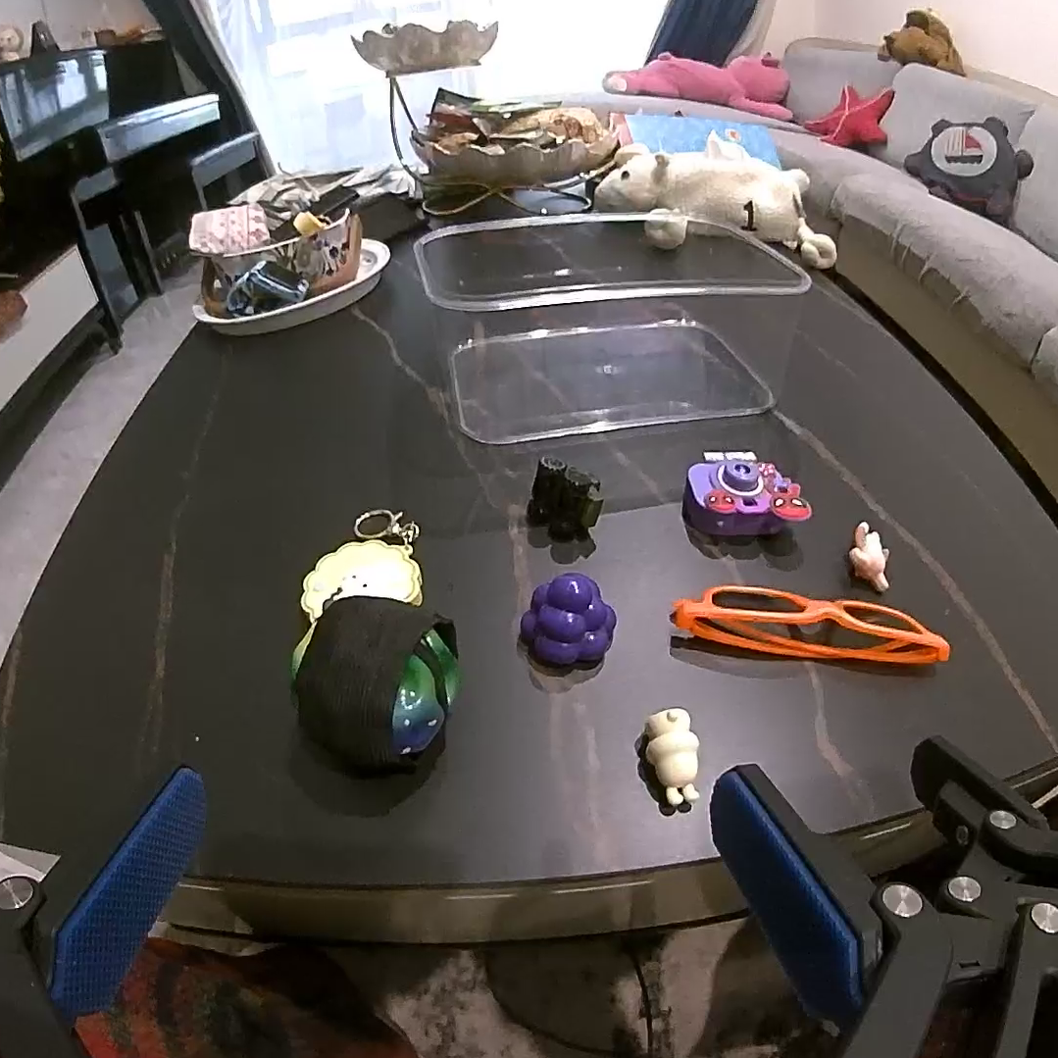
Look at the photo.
- If a depth image from this camera shows near things brighter, would the white figurine appear brighter than the white plush animal?
[A] yes
[B] no
- [A]
- Measuring sideways from the white plush animal, which edge of the frame, right or left, could a ruler reach only in the longest distance?
[A] left
[B] right
- [A]
- Does reaching the purple grape-shaped toy at x=567, y=618 with the camera take a longer move than reaching the white plush animal?
[A] no
[B] yes
- [A]
